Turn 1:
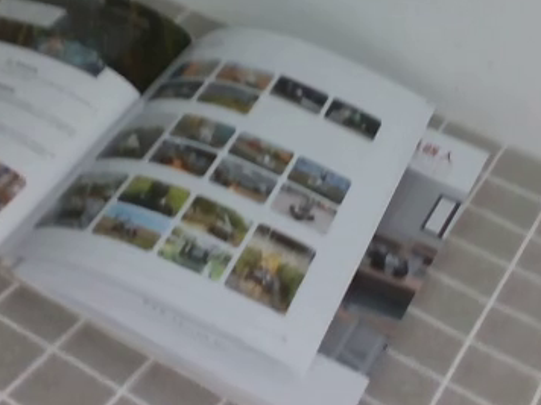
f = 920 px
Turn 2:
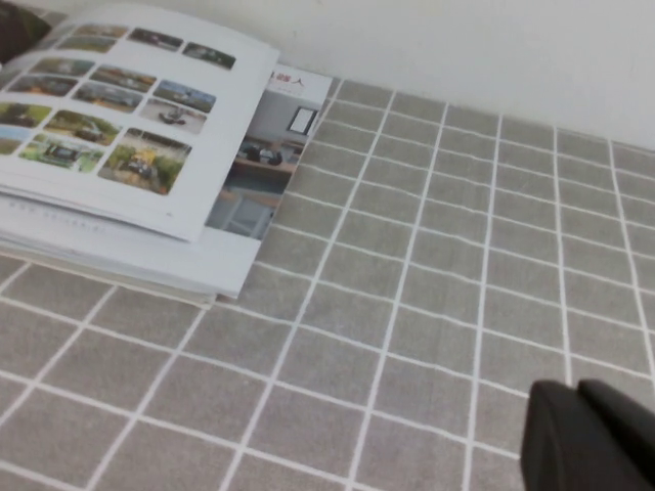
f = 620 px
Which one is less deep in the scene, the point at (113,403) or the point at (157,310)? point at (113,403)
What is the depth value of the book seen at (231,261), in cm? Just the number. 34.0
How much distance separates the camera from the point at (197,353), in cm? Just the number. 30.8
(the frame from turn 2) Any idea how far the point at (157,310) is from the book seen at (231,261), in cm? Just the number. 4.7
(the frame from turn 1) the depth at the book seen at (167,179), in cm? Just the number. 58.6
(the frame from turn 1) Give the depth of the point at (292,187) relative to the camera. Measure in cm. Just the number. 60.3
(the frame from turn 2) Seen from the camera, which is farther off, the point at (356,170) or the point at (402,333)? point at (356,170)
